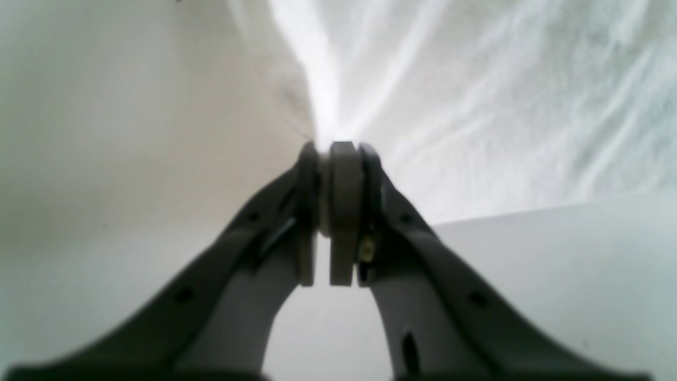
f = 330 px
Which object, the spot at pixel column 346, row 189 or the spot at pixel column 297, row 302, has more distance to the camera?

the spot at pixel column 297, row 302

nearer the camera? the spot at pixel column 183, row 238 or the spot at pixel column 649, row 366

the spot at pixel column 183, row 238

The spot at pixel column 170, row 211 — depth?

134 mm

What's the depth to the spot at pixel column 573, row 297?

151 mm

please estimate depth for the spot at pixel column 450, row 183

144 mm

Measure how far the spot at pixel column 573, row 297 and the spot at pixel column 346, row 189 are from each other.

127 mm

